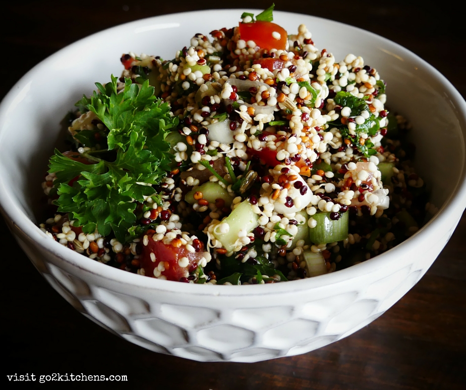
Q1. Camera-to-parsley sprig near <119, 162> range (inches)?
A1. 8.8 inches

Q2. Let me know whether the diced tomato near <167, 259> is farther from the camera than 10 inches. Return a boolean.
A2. false

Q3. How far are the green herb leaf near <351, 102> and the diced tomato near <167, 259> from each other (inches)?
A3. 3.3 inches

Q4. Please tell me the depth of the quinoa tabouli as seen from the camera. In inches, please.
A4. 9.1 inches

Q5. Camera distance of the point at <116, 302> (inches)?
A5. 8.0 inches

